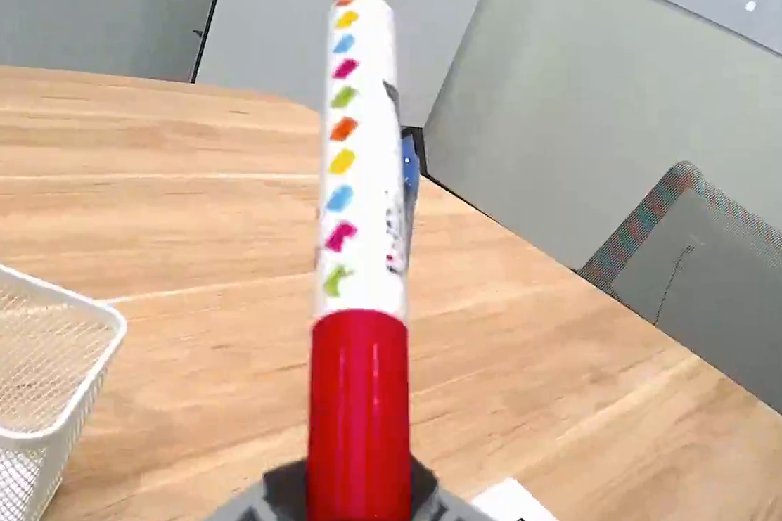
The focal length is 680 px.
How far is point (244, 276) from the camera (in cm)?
61.2
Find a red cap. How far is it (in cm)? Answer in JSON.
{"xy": [360, 471], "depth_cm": 9.9}
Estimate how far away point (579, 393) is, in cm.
65.6
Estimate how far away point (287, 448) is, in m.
0.45
